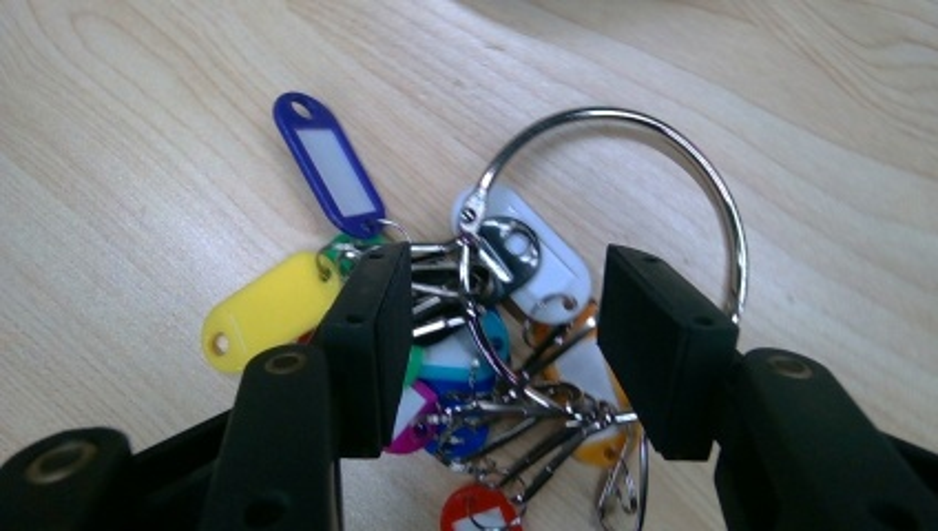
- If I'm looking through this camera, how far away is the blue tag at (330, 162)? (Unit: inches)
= 5.4
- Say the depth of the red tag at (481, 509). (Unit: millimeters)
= 135
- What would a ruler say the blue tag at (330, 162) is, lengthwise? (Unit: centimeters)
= 4.7
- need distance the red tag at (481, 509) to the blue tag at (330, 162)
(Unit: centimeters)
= 10.7
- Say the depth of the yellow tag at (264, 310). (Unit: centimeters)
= 13.6
